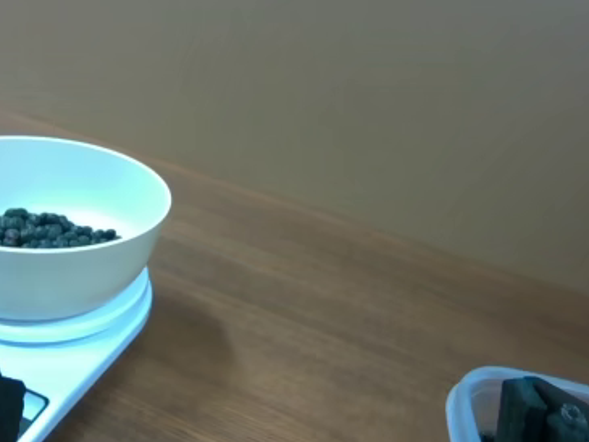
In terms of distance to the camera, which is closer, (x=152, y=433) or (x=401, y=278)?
(x=152, y=433)

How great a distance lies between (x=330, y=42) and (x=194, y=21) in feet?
0.53

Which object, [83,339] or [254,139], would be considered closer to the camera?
[83,339]

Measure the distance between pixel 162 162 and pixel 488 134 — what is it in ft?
1.27

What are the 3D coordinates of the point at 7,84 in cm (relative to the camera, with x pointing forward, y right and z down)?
(68.7, -39.5, -18.7)

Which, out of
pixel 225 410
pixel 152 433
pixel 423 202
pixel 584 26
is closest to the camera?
pixel 152 433

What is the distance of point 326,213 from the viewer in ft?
2.10

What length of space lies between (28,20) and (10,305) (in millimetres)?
511

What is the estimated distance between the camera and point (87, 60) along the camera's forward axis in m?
0.64

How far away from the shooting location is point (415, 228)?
625 millimetres

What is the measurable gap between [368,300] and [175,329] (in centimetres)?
18.7

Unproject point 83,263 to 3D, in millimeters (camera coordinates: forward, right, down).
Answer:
(275, -114, 23)

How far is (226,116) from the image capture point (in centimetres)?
62.9

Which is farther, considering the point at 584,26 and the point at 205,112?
the point at 205,112

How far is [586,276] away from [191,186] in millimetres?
457

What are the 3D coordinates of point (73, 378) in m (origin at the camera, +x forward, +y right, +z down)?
(0.295, -0.128, 0.091)

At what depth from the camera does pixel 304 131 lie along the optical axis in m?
0.61

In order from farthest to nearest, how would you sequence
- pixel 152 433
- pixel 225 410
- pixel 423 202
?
pixel 423 202
pixel 225 410
pixel 152 433

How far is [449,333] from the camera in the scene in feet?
1.56

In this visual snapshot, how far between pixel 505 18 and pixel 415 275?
0.883 feet

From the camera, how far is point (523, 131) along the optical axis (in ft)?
1.82

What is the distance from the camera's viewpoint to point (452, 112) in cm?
56.4

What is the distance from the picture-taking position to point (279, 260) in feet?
1.69
